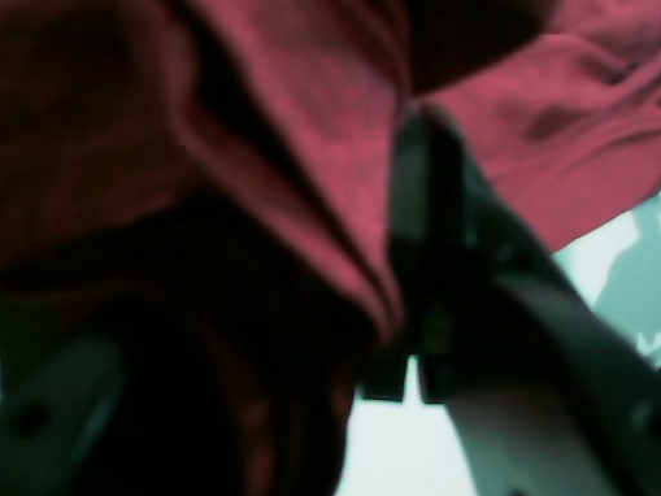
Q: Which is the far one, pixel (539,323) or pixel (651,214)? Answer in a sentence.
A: Measured from the camera, the farther of pixel (539,323) and pixel (651,214) is pixel (651,214).
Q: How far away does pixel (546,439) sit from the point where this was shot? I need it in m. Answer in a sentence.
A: The photo places pixel (546,439) at a depth of 0.074 metres.
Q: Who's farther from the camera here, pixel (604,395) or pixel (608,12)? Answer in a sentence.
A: Comparing pixel (608,12) and pixel (604,395), the more distant object is pixel (608,12).
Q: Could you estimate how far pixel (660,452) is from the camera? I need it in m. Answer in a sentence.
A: The z-distance from the camera to pixel (660,452) is 0.062 metres.
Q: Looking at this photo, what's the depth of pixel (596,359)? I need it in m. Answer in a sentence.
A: The camera's distance to pixel (596,359) comes out to 0.071 metres.
